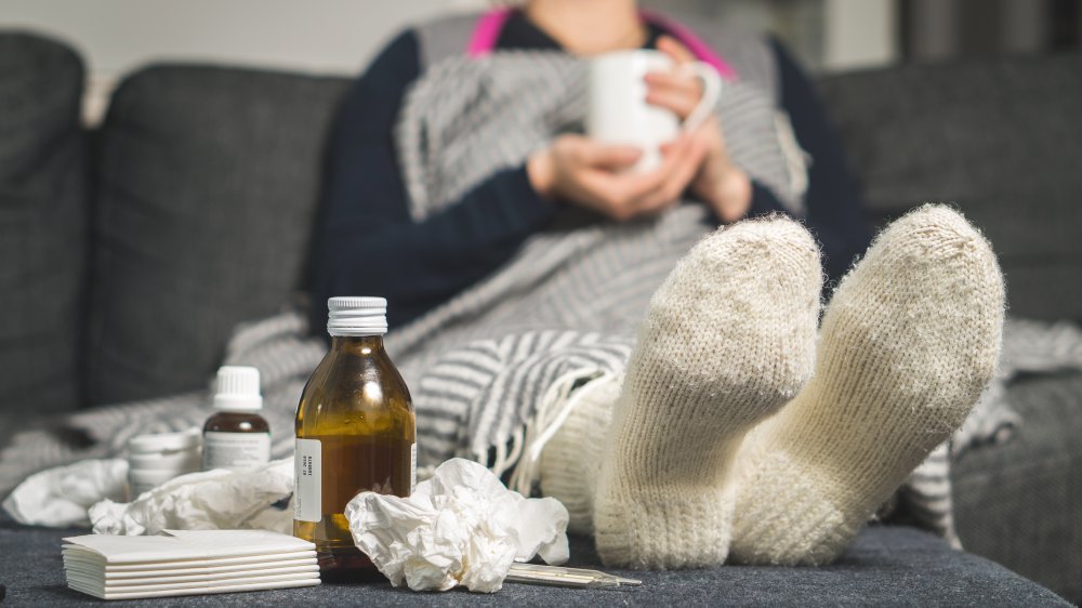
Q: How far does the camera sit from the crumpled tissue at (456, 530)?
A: 914 mm.
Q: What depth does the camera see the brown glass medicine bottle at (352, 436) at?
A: 926 mm.
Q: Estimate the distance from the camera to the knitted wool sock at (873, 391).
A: 976 mm.
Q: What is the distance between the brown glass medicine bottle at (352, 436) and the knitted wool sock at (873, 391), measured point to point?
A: 321 mm.
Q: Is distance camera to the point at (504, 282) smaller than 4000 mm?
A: Yes.
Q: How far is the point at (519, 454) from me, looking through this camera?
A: 1072 mm.
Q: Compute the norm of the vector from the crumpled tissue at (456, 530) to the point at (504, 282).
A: 514 mm.
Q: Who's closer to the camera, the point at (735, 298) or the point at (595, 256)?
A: The point at (735, 298).
